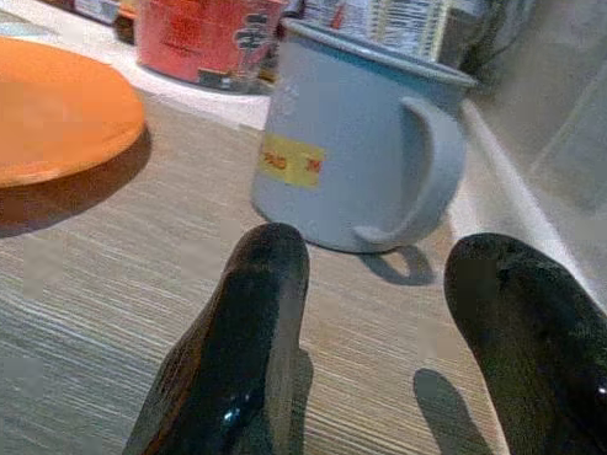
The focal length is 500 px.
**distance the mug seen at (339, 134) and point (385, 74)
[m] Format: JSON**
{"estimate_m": 0.026}

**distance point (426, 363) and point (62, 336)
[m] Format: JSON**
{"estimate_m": 0.099}

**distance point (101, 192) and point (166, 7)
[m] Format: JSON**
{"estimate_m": 0.244}

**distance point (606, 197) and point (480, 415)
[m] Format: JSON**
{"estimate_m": 0.085}

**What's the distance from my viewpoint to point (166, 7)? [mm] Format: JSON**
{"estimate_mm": 378}

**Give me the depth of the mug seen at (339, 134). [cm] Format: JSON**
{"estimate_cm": 17.5}

